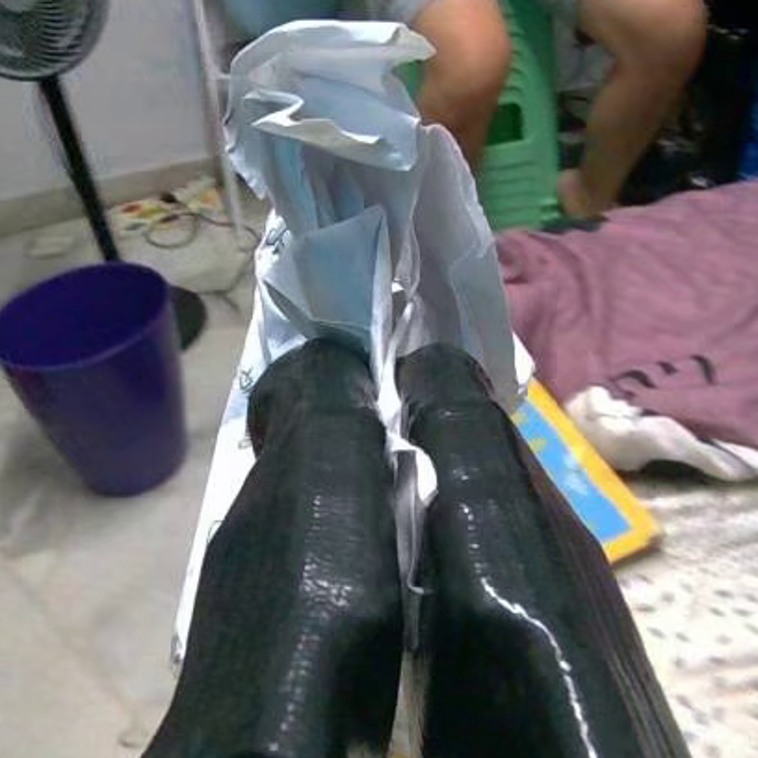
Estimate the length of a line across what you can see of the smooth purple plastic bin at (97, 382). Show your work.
Real span ~ 21.8 cm
Edge pixels: (40, 421), (176, 330)
Span in pixels = sqrt((176 - 40)**2 + (421 - 330)**2) = 164 px
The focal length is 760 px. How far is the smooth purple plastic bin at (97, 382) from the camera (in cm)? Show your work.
Distance from the camera = focal length * real span / span in pixels = 760 * 21.8 / 164 = 101.0 cm
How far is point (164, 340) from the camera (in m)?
1.019
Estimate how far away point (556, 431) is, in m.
0.568
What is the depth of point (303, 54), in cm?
8.9
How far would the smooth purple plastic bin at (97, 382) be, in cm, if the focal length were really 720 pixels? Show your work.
Distance from the camera = focal length * real span / span in pixels = 720 * 21.8 / 164 = 95.7 cm
